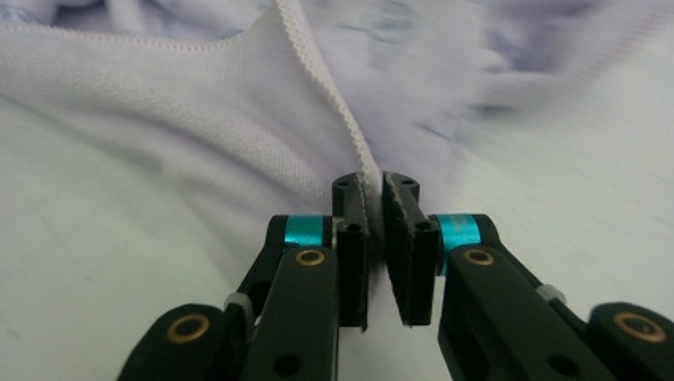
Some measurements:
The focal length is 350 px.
How far is pixel column 53, row 292 from where the picture was taken in millimeters? Leave out the unit.
111
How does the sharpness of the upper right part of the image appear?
The upper right part of the image appears blurred.
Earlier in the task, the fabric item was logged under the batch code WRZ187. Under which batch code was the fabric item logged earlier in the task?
Batch code WRZ187
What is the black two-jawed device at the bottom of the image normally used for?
It is normally used for grasping and holding objects.
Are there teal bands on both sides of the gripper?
Yes, a teal band is visible on each side of the gripper.
